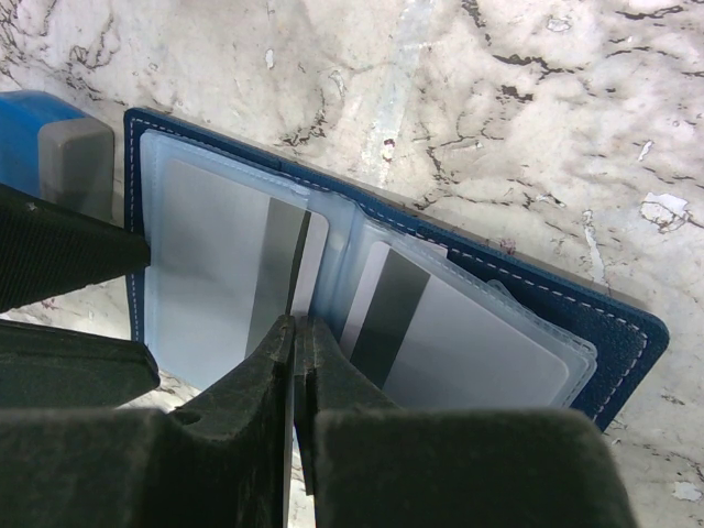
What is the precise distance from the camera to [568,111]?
0.10 metres

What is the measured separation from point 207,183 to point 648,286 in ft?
0.38

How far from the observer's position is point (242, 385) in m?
0.09

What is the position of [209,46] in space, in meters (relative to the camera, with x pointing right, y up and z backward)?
(-0.040, 0.061, -0.132)

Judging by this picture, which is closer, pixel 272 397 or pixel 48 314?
pixel 272 397

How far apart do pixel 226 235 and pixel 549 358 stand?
95 mm

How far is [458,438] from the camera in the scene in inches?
1.29

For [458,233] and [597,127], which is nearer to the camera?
[597,127]

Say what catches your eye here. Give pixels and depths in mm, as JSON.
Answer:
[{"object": "holder", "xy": [216, 242], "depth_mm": 147}]

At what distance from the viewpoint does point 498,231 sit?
0.12 meters

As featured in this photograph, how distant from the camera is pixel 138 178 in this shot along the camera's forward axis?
0.495 ft

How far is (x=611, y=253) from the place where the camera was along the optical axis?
10.9 cm

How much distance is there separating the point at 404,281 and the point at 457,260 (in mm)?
14

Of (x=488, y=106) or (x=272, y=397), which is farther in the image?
(x=488, y=106)

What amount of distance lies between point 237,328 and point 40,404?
62 mm

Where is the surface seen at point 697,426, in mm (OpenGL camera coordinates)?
(81, -38, -115)

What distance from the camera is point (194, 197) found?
144 mm

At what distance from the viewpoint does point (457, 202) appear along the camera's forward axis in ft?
0.39
